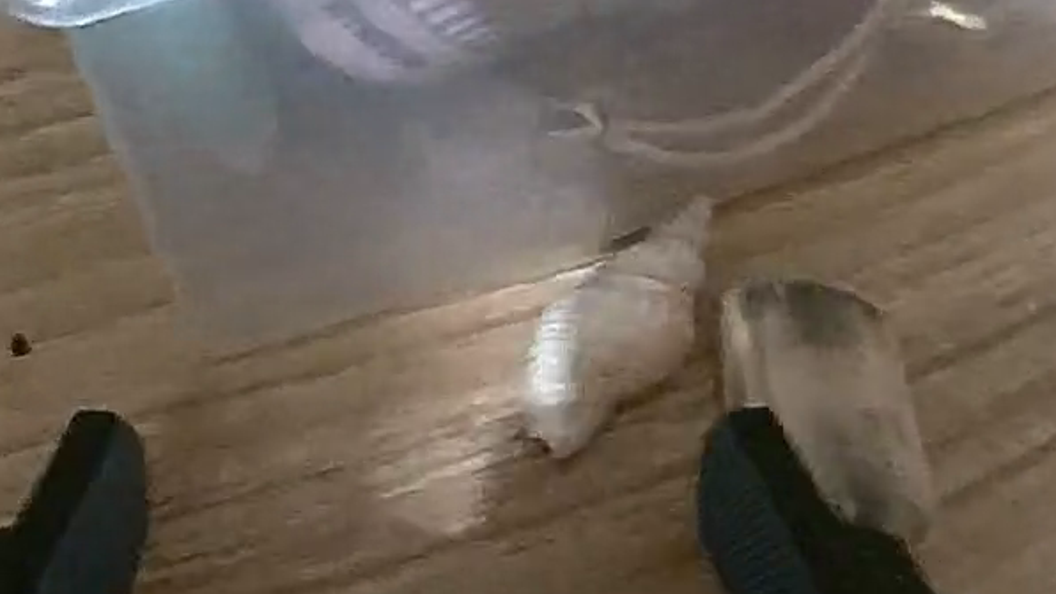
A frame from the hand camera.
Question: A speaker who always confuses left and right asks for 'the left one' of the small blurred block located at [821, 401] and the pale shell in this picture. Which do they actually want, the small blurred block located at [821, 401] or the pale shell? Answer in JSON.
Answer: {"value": "the small blurred block"}

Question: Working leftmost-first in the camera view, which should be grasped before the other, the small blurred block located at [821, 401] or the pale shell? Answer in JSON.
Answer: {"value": "the pale shell"}

